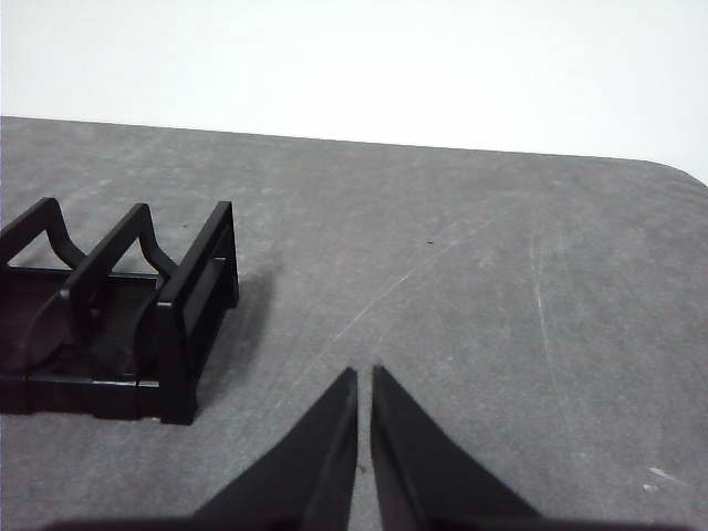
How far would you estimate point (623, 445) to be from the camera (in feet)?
0.904

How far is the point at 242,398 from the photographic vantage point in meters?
0.286

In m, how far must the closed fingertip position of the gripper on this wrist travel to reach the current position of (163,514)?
0.158

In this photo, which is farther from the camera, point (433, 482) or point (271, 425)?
point (271, 425)

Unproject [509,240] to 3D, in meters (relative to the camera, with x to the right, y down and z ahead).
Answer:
(0.141, -0.023, 0.481)

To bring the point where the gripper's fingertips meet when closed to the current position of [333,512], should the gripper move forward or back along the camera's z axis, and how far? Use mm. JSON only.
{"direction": "back", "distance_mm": 37}

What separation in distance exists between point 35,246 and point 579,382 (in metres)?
0.426

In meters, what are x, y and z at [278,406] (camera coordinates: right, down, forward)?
(-0.048, 0.081, 0.283)

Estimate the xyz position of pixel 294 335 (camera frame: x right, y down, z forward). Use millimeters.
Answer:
(-46, 49, 337)

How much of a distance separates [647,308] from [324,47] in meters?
0.502

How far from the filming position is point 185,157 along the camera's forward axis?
0.612 m

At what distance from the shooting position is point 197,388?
0.953 feet

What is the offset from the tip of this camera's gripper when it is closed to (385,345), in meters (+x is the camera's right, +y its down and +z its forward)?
(0.014, 0.025, 0.211)

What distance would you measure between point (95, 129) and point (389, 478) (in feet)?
2.387

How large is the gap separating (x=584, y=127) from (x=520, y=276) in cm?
39.5

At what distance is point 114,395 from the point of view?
26.1cm

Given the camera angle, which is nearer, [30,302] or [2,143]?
[30,302]

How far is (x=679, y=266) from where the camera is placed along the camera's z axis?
46.0 centimetres

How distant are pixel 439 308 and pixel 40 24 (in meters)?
0.655

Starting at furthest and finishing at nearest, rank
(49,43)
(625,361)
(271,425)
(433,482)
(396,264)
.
(49,43) > (396,264) > (625,361) > (271,425) > (433,482)

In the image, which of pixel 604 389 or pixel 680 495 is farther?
pixel 604 389

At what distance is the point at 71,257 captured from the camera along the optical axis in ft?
1.095

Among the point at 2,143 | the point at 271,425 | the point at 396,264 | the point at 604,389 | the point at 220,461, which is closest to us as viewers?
the point at 220,461

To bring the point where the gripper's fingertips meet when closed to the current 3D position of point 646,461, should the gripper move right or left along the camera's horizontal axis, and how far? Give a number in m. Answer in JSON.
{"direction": "right", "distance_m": 0.150}

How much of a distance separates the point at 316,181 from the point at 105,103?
35.8 cm

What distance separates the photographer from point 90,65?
67.7 centimetres

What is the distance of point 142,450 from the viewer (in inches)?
9.90
